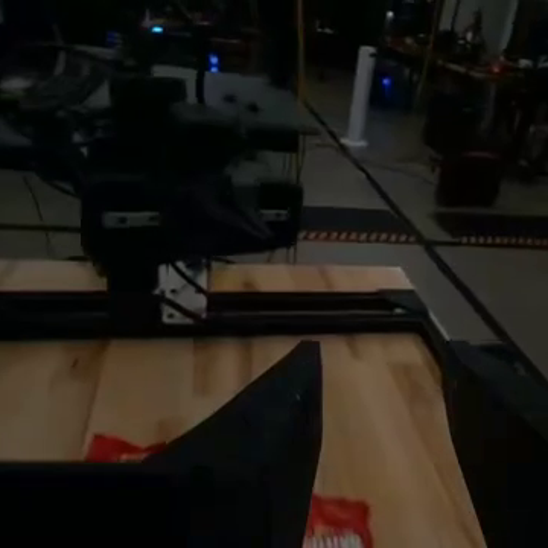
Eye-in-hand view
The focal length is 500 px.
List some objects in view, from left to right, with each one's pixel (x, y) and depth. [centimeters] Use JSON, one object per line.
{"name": "black floor mat", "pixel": [318, 223], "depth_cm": 317.7}
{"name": "black trash bin", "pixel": [471, 177], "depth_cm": 370.6}

